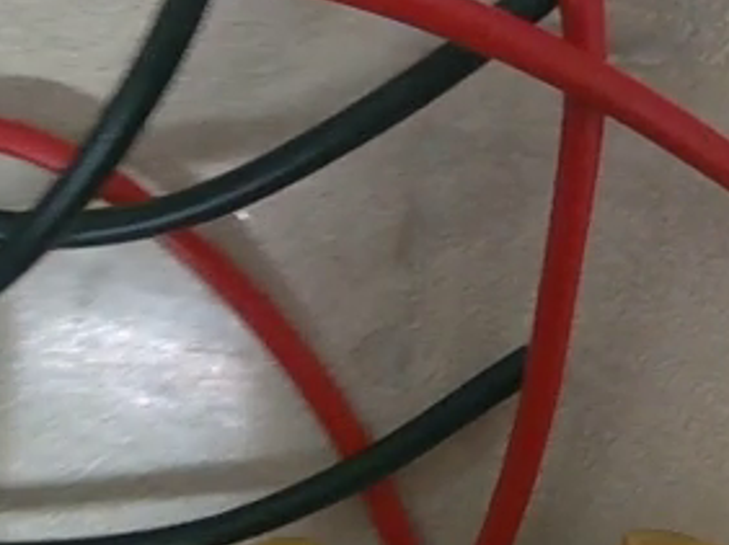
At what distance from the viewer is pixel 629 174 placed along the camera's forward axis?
87 millimetres

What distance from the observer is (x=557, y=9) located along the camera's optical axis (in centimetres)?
8.3

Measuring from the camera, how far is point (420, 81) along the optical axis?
83mm

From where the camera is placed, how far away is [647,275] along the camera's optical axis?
9.0cm

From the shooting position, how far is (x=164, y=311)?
10.2 centimetres

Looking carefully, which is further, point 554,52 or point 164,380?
point 164,380

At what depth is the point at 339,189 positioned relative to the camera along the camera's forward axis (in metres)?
0.094

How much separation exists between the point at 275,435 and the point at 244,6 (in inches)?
1.64

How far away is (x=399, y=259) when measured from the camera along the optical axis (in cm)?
9.5

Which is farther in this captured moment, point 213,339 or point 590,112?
point 213,339

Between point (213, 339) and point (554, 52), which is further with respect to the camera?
point (213, 339)

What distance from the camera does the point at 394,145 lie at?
0.091m

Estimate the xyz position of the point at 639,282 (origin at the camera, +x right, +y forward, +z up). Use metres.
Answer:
(0.025, 0.090, -0.001)

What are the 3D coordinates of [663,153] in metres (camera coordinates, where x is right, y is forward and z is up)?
(0.026, 0.086, 0.010)

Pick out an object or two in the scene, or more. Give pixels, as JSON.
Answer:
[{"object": "red strand", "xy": [536, 430]}]

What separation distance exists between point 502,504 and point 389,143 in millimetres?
34
